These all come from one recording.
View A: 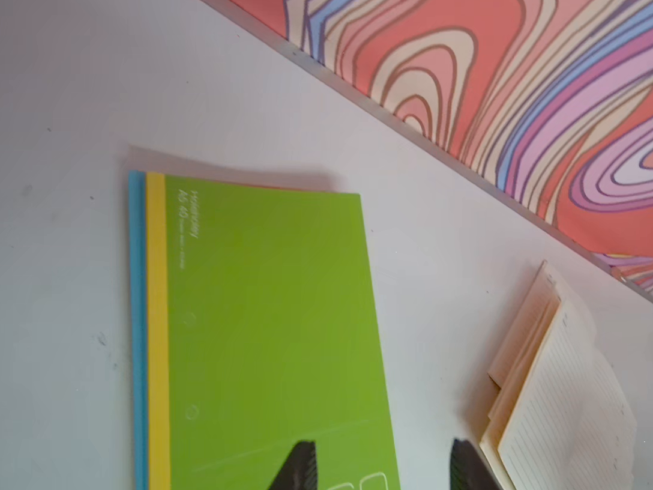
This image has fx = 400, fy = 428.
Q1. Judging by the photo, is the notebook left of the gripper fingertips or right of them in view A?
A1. Right.

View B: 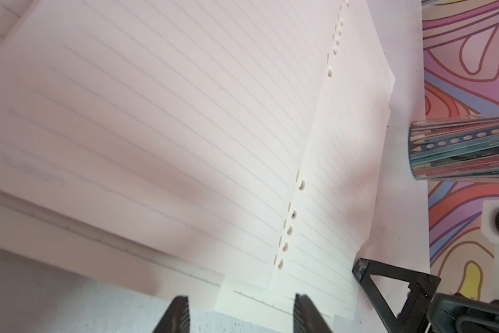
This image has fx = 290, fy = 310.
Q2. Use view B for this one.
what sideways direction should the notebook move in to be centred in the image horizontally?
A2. Right.

